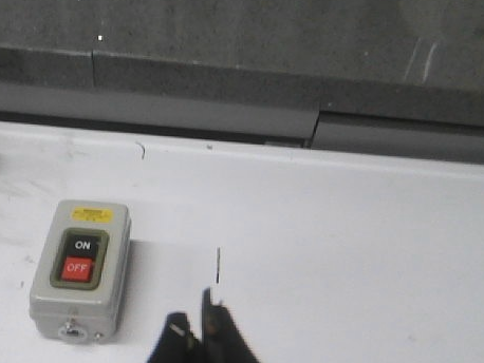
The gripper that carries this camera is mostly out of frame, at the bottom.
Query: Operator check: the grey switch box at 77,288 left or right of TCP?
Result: left
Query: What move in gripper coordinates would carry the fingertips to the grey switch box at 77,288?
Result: left: 3.1 inches, then down: 4.0 inches, then forward: 8.2 inches
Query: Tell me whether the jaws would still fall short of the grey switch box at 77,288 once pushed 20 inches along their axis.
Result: nope
